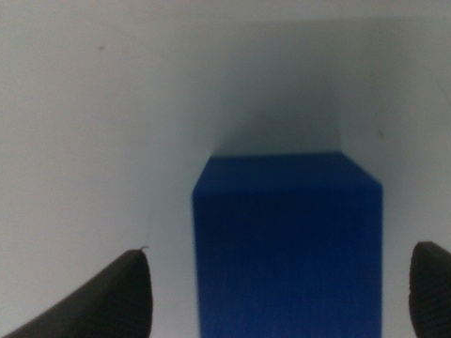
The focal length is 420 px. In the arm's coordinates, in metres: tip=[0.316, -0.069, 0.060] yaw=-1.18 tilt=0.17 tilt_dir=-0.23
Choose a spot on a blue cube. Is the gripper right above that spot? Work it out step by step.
Blue cube: pixel (287, 245)
Where the gripper would land: (279, 279)
Gap right in the image ≈ 0.002 m
Gap up in the image ≈ 0.011 m
Image right, in the arm's axes = (cos(yaw), sin(yaw)) = (cos(-1.18), sin(-1.18)) = (0.381, -0.925)
Image up, in the arm's axes = (-sin(yaw), cos(yaw)) = (0.925, 0.381)
Move = gap right * image right + gap up * image up = 0.002 * (0.381, -0.925) + 0.011 * (0.925, 0.381) = (0.011, 0.002) m
Target = tip + move = (0.316, -0.069) + (0.011, 0.002) = (0.327, -0.067) m
Distance to move = sqrt(0.011^2 + 0.002^2) = 0.011 m
Lined up (within 0.02 m)? 0.011 < 0.02, so yes
